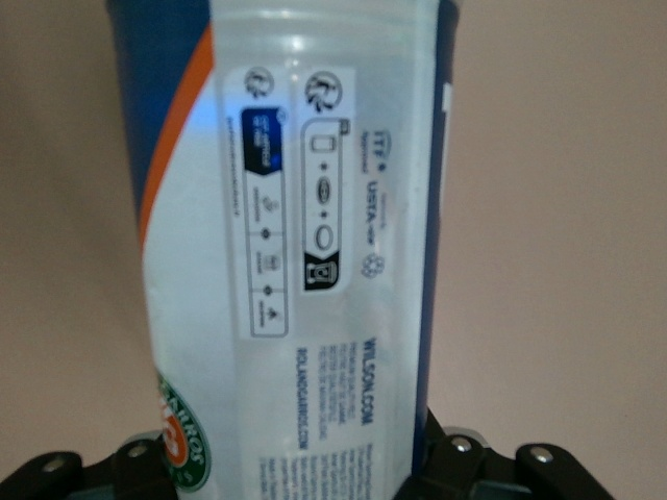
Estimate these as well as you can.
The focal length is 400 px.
Query: Less than 4.6 centimeters between the lens and the can at column 302, row 240? Answer yes or no.
Result: No
Query: Less than 4 centimeters between the lens and the spot at pixel column 180, row 128? Answer yes or no.
Result: No
Query: Less than 10 centimeters between the lens and the spot at pixel column 348, row 43? Answer yes or no.
Result: Yes
Query: Less than 10 centimeters between the lens and the spot at pixel column 72, row 353? Answer yes or no.
Result: No
